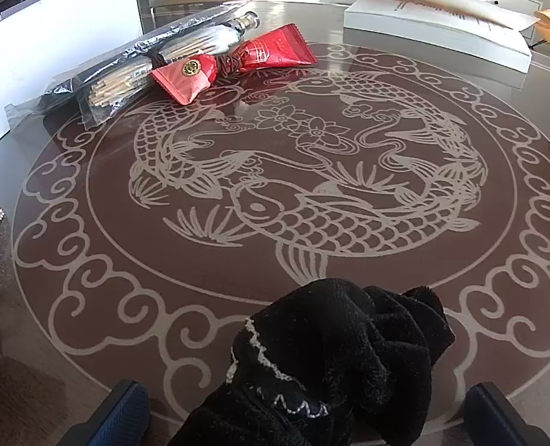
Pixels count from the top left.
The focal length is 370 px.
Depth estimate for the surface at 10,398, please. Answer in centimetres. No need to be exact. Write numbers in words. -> Twelve centimetres.
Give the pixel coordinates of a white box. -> 437,24
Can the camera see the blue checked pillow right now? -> No.
